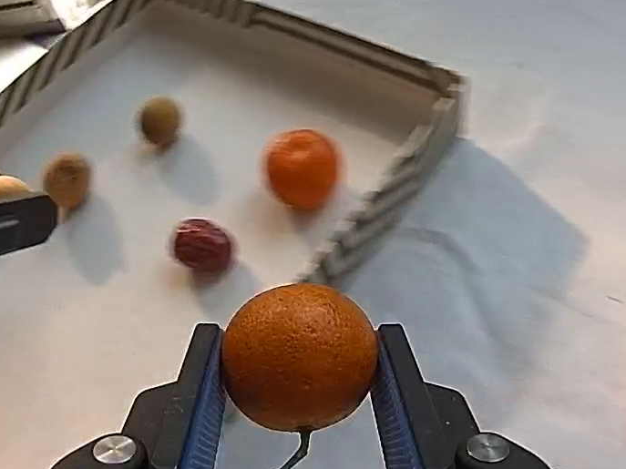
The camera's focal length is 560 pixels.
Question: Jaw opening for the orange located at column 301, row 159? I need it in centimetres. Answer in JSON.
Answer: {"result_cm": 3.1}

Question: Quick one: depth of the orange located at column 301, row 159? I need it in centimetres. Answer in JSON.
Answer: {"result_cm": 23.0}

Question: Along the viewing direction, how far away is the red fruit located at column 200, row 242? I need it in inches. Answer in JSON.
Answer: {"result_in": 9.1}

